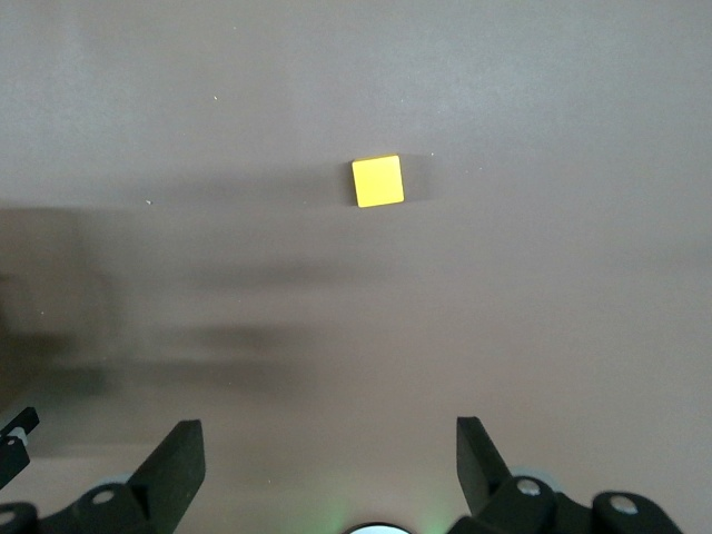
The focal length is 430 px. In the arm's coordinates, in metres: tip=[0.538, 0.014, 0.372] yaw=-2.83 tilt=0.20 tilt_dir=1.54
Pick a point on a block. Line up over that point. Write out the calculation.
Block: pixel (376, 175)
Spot straight below the gripper: (367, 226)
Gap right in the picture ≈ 0.011 m
Gap up in the picture ≈ 0.064 m
Picture right, in the arm's axes = (cos(yaw), sin(yaw)) = (cos(-2.83), sin(-2.83)) = (-0.952, -0.307)
Picture up, in the arm's axes = (-sin(yaw), cos(yaw)) = (0.307, -0.952)
Move = gap right · picture right + gap up · picture up = 0.011 · (-0.952, -0.307) + 0.064 · (0.307, -0.952) = (0.009, -0.064) m
Target = tip + move = (0.538, 0.014) + (0.009, -0.064) = (0.547, -0.050) m
Length of the move = √(0.009² + (-0.064)²) = 0.065 m
Already lined up (within 0.02 m)? 0.065 ≥ 0.02, so no
